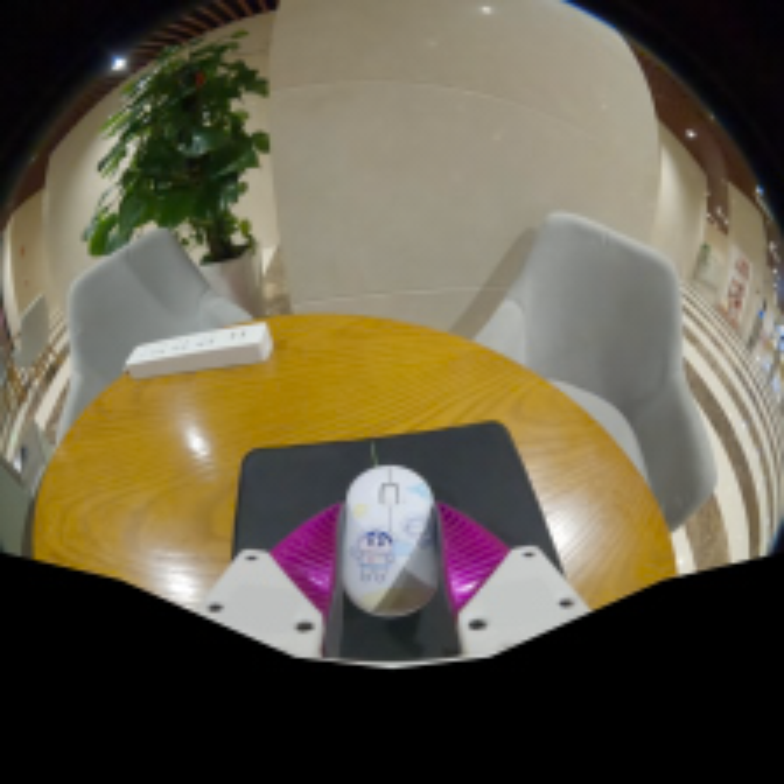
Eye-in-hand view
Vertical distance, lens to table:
22.4 centimeters
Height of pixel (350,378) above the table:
0.0 centimeters
